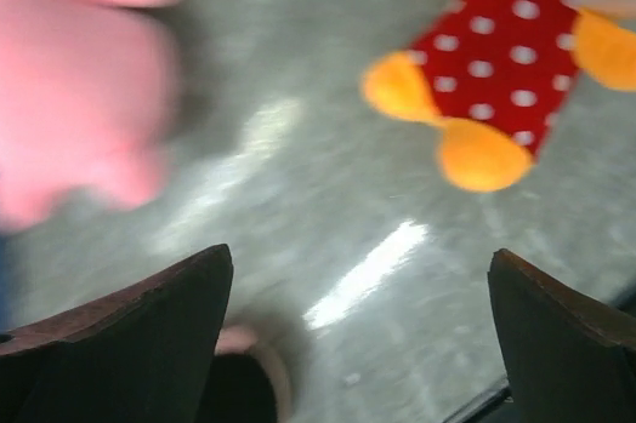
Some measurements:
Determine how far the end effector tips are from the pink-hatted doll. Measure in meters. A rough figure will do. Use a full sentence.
From the fingertips, the distance to the pink-hatted doll comes to 0.17 m.
